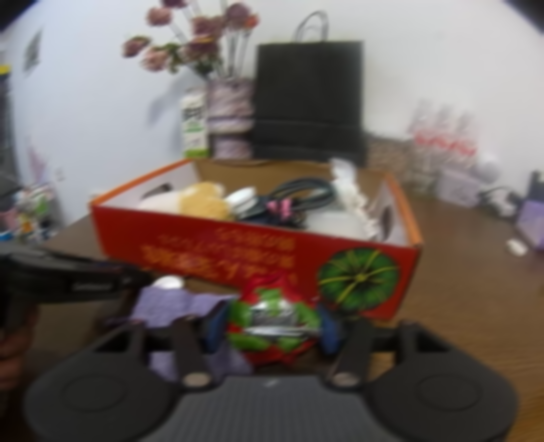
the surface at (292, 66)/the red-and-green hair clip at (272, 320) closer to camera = red-and-green hair clip at (272, 320)
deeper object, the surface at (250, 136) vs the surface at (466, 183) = surface at (250, 136)
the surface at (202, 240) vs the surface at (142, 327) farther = surface at (202, 240)
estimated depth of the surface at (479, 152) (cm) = 45
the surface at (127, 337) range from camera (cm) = 7
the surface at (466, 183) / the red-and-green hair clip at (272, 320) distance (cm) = 54
